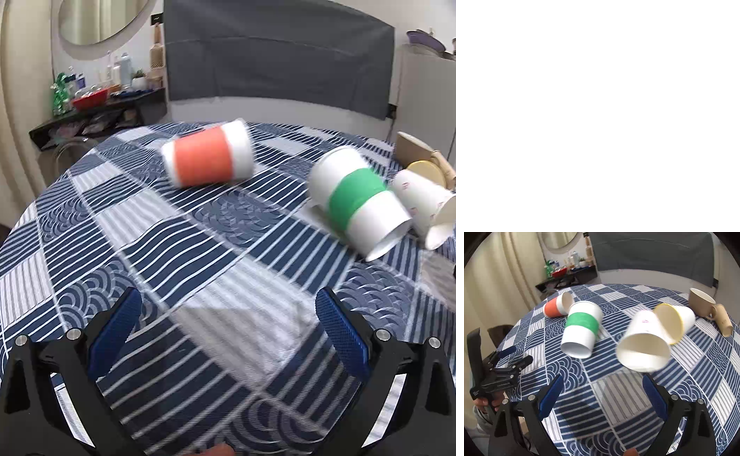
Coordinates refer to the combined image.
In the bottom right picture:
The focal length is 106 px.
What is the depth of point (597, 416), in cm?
12.2
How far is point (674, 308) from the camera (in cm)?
13.2
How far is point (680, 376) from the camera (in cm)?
13.1
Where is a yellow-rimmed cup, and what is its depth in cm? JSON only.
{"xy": [676, 321], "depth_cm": 14.1}
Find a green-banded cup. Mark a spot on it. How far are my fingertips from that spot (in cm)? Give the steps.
Where the fingertips would meet: pixel (602, 375), depth ≈ 12.9 cm
Green-banded cup: pixel (581, 330), depth ≈ 16.3 cm
Ahead = object depth - fingertip depth = 16.3 - 12.9 = 3.4 cm
Right of the fingertips ≈ -3.2 cm
Down from the fingertips ≈ -6.2 cm
Total distance = √(ahead² + right² + down²) = √(3.4² + (-3.2)² + (-6.2)²) = 7.8 cm
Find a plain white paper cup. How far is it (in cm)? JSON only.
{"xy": [643, 344], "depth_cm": 14.1}
